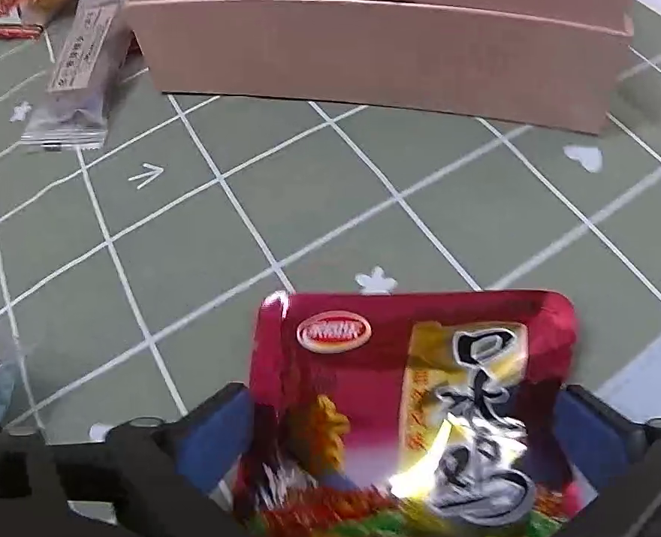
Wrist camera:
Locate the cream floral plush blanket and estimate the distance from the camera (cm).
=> No cream floral plush blanket visible.
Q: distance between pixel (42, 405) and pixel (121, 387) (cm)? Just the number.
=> 3.3
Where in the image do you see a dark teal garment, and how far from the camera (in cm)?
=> Not in the image.
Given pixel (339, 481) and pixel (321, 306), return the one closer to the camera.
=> pixel (339, 481)
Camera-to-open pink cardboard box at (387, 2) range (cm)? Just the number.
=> 18.1
